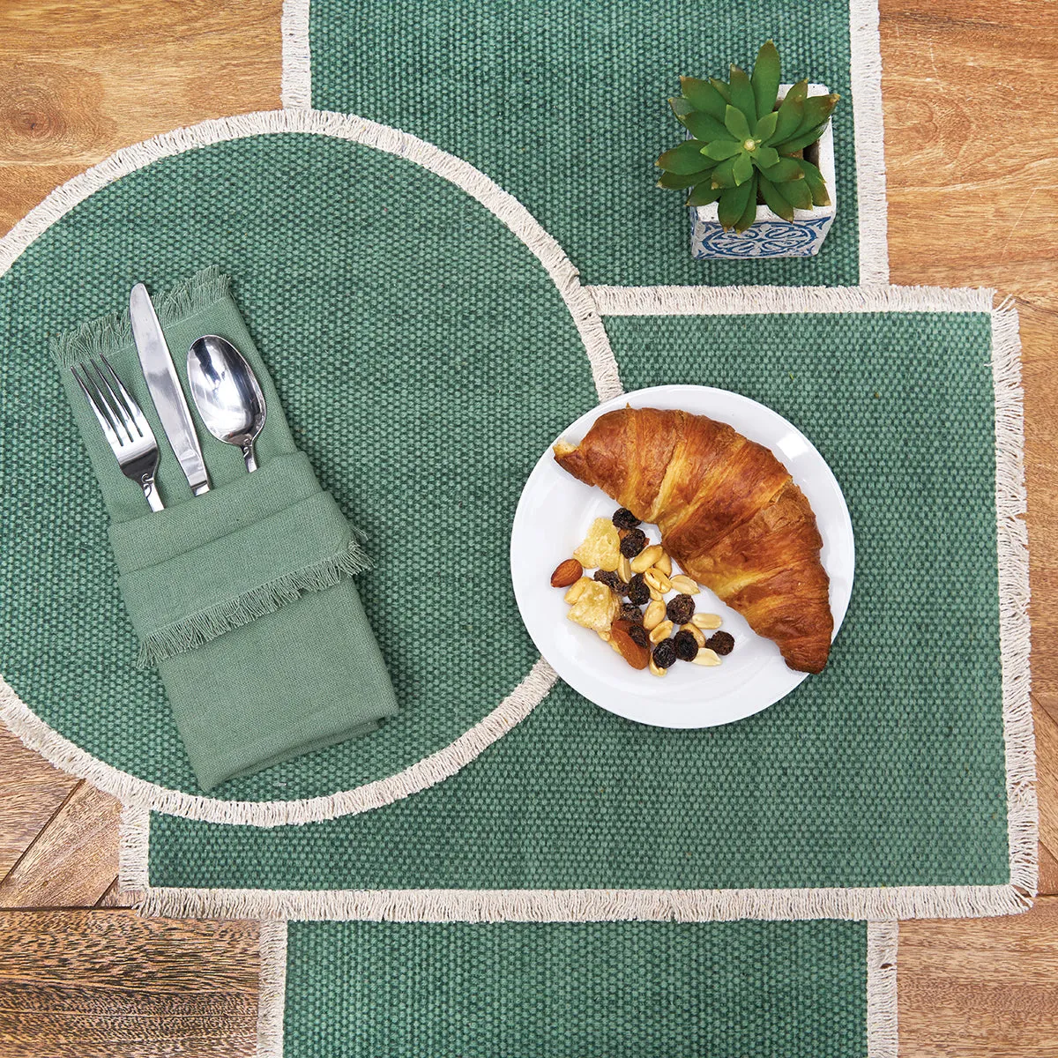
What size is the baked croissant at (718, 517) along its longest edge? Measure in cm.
Roughly 15.8cm.
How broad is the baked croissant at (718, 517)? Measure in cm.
Roughly 7.2cm.
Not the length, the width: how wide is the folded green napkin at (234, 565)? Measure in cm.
Roughly 12.4cm.
